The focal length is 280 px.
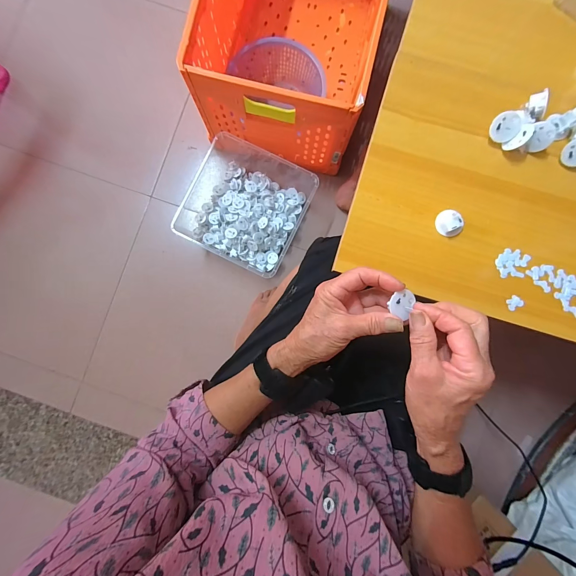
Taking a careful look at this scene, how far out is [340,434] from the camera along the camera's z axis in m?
0.369

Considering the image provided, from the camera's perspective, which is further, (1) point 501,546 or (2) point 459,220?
(1) point 501,546

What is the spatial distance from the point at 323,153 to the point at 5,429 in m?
1.279

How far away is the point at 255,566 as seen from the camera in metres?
0.206

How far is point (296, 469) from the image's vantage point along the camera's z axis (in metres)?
0.312

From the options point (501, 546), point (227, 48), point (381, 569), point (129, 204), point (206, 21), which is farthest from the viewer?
point (129, 204)

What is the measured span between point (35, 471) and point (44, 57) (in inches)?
52.49

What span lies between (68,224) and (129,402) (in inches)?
27.88

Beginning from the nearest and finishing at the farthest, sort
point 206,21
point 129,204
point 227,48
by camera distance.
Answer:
point 206,21 < point 227,48 < point 129,204

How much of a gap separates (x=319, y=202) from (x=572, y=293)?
24.95 inches

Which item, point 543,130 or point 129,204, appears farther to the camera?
point 129,204

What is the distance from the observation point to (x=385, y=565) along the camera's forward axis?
0.871 ft

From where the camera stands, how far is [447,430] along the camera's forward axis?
0.251 metres

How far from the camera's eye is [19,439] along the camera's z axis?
854mm

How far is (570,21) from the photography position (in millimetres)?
359

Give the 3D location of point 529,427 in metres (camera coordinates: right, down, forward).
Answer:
(0.751, 0.435, 0.861)

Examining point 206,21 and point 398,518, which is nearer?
point 398,518

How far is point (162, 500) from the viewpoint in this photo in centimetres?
25.0

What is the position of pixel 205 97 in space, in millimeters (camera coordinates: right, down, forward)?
(-188, -436, 633)

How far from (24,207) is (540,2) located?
4.333 feet

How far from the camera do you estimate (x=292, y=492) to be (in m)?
0.299

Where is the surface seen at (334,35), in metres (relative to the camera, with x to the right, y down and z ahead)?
(0.149, -0.803, 0.878)

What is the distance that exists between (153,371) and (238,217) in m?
0.570
